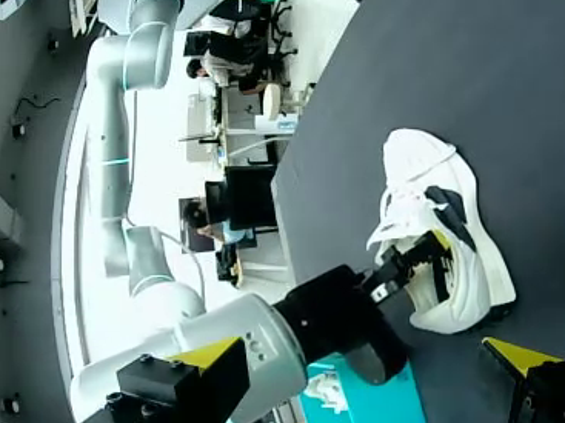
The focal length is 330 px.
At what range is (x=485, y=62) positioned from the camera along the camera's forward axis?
307 millimetres

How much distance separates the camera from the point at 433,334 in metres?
0.444

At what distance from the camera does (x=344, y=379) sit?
47.4cm

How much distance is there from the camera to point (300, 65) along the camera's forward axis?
320.0cm

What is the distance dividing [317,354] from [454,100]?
353 mm

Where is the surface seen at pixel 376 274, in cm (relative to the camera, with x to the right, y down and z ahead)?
(8.1, 5.6, 27.2)

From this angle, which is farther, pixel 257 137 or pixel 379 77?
pixel 257 137

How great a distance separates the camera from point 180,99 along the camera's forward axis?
3959 millimetres

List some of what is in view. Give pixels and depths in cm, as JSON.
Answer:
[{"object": "shoe", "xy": [444, 231], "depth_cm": 32.1}]

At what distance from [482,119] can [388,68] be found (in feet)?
0.759

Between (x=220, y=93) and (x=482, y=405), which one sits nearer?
(x=482, y=405)

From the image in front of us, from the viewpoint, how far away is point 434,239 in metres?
0.322

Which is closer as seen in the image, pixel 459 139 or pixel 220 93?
pixel 459 139

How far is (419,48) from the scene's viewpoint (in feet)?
1.385

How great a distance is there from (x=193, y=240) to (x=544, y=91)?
10.805 ft

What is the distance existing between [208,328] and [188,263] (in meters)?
3.188

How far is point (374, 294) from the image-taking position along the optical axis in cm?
28.4

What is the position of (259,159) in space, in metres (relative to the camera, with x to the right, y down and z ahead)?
(-0.275, -0.590, 3.686)
